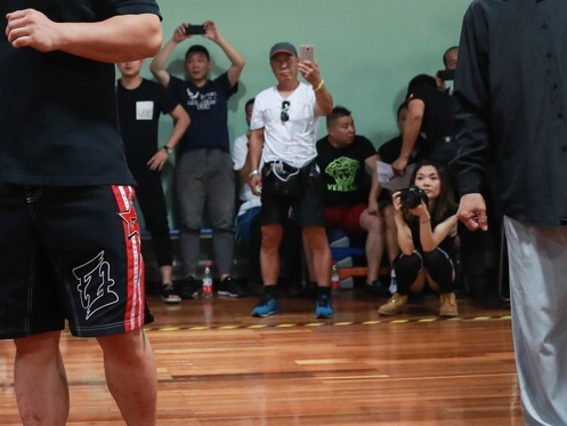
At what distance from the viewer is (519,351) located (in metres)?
3.06

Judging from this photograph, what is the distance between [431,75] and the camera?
8.48 meters

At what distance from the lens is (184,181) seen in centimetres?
787

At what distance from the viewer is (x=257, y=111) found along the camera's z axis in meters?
6.78

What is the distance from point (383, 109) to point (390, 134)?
220mm

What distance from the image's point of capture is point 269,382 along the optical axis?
435cm

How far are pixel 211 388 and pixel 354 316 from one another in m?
2.37

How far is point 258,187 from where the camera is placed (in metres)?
6.74

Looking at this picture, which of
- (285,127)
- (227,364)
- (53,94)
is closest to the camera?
(53,94)

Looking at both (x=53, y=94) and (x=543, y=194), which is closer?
(x=53, y=94)

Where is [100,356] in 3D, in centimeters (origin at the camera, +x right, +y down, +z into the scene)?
(-87, 68, 482)

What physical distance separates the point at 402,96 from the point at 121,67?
2.46 meters

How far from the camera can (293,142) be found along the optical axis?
6546 millimetres

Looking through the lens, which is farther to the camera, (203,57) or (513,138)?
(203,57)

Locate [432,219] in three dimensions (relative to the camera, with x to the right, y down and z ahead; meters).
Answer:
(0.97, 0.04, 6.81)

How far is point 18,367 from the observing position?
250 centimetres

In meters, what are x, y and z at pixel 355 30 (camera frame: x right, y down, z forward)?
(0.61, -1.56, 8.73)

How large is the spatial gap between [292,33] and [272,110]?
2.10 meters

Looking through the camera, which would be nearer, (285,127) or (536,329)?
(536,329)

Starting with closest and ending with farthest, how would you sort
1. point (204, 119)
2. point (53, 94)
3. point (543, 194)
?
point (53, 94)
point (543, 194)
point (204, 119)

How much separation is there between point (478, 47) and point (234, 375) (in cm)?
201

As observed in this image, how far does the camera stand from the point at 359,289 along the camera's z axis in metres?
7.89

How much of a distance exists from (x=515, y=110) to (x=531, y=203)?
280 millimetres
